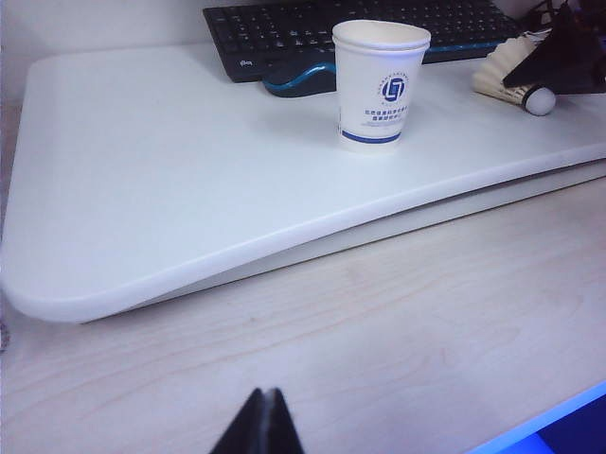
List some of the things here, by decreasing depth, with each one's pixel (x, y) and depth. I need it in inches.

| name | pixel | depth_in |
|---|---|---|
| black keyboard | [248, 40] | 19.6 |
| black computer mouse | [308, 72] | 17.8 |
| white paper cup | [379, 62] | 11.8 |

